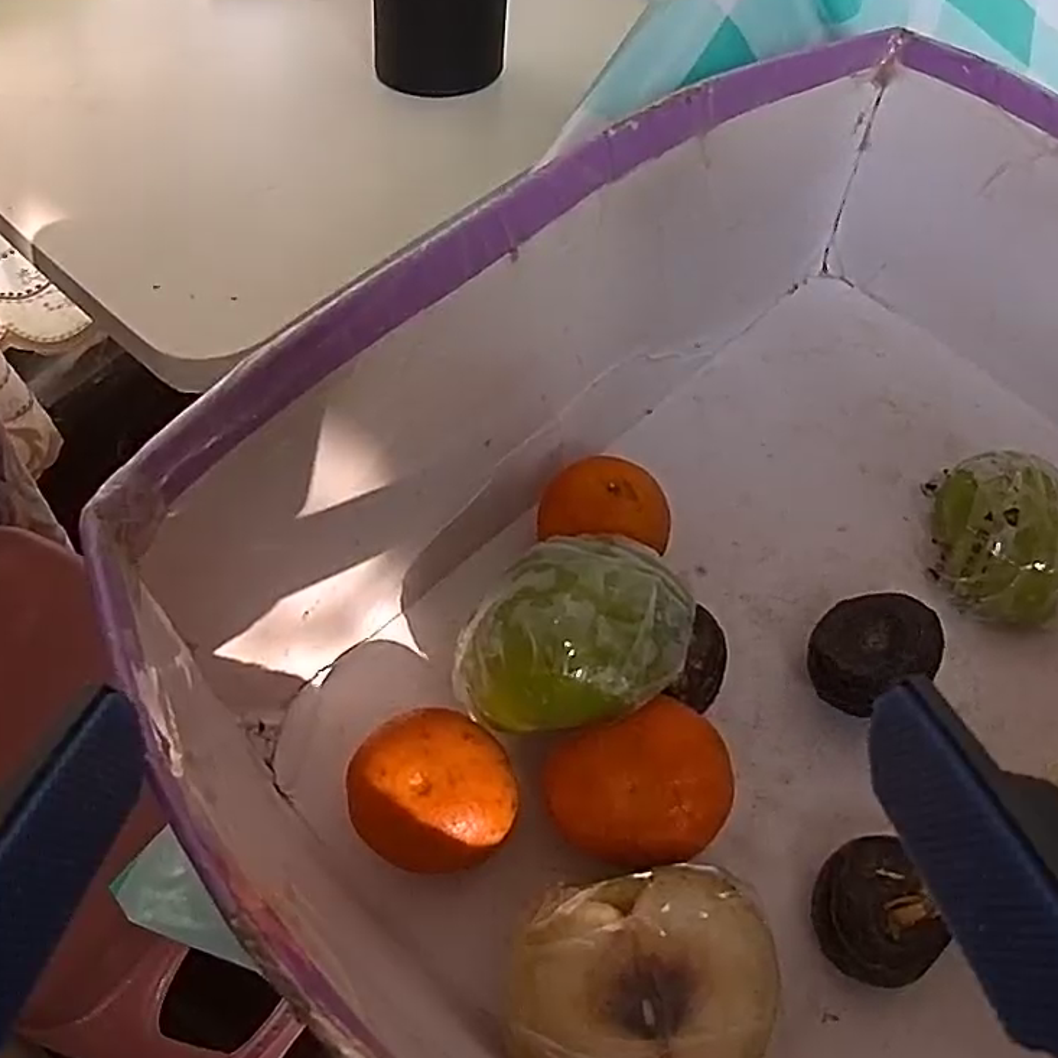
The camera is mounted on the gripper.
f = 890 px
- On a mirror-reversed display of this view, which side of the green plastic-wrapped fruit near x=580, y=637 would the dark fruit near x=869, y=643 show up on, right or left?
- Left.
- Working left-to-right across the frame, which of the dark fruit near x=869, y=643 and the green plastic-wrapped fruit near x=580, y=637 gets handled last, the green plastic-wrapped fruit near x=580, y=637 or the dark fruit near x=869, y=643?
- The dark fruit.
